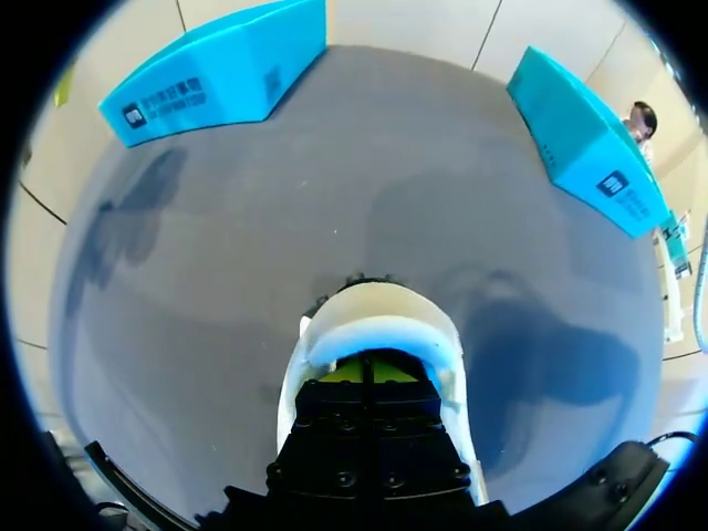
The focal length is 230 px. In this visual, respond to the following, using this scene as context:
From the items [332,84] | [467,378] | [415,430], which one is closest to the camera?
[415,430]

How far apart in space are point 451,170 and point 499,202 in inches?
2.52

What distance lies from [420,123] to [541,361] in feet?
1.012

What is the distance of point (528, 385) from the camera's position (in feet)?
0.557

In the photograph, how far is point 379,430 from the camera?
61 millimetres

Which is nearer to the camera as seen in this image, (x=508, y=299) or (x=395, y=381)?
(x=395, y=381)

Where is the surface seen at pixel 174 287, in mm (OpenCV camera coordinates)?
(-187, 14, 165)

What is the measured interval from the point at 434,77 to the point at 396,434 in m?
0.478

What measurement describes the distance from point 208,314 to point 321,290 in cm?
10.4

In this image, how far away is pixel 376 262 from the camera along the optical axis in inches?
7.45

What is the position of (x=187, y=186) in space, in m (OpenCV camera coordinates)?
(-0.212, -0.100, 0.196)

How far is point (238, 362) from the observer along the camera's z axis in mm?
156

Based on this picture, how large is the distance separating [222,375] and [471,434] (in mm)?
219

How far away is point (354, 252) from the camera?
0.190 metres

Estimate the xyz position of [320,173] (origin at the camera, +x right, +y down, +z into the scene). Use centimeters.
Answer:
(-4.8, -9.7, 21.0)

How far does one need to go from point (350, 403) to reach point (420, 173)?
0.218m

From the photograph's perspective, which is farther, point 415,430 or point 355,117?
point 355,117

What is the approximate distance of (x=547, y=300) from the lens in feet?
0.641

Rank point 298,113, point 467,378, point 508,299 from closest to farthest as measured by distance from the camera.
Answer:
point 467,378, point 508,299, point 298,113

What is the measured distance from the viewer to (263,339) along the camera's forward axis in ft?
0.537

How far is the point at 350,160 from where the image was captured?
21.7cm

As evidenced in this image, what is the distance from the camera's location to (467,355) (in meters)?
0.174

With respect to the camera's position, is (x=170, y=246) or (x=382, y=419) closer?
(x=382, y=419)
